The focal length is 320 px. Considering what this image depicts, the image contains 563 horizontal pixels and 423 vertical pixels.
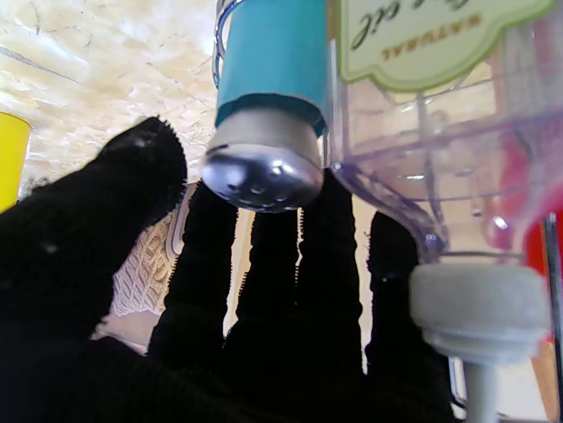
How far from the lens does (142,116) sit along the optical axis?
0.838ft

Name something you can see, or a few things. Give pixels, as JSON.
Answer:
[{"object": "rack", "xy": [550, 276]}, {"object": "clear bottle", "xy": [463, 135]}, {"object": "teal shaker", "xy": [272, 65]}]

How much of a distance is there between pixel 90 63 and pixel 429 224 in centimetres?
21.1

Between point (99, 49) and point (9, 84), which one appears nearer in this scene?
point (99, 49)

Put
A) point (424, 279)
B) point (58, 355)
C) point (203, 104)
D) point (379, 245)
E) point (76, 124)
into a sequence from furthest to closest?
point (76, 124)
point (203, 104)
point (379, 245)
point (424, 279)
point (58, 355)

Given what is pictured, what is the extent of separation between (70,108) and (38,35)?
90 mm

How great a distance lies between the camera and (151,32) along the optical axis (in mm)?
164

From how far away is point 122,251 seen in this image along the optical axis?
6.4 centimetres

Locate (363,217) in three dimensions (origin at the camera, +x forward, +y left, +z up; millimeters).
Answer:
(317, -76, -6)

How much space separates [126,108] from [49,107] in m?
0.07

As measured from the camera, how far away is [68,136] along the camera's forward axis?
11.63 inches

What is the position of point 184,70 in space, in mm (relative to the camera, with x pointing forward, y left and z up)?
(196, 61, 88)

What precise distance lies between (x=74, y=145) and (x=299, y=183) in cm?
33.0

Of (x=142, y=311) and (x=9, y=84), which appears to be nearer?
(x=9, y=84)

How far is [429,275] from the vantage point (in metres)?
0.07

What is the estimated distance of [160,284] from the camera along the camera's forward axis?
40.5 cm

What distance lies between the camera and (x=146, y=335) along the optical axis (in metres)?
0.40

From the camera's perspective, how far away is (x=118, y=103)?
0.23 m
